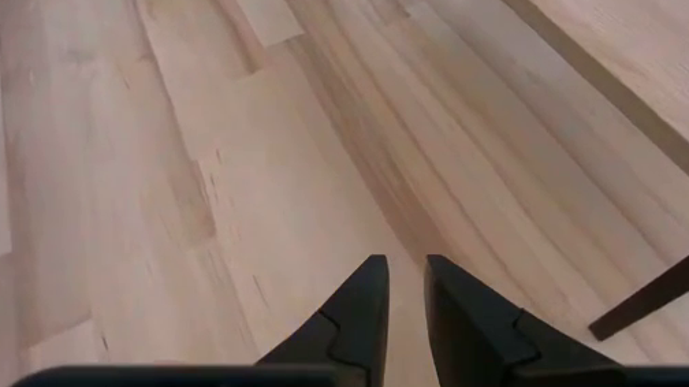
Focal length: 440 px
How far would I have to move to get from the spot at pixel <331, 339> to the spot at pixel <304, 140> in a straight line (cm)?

30.3

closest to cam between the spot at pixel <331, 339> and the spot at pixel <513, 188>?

spot at pixel <331, 339>

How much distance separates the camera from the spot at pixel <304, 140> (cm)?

36.0

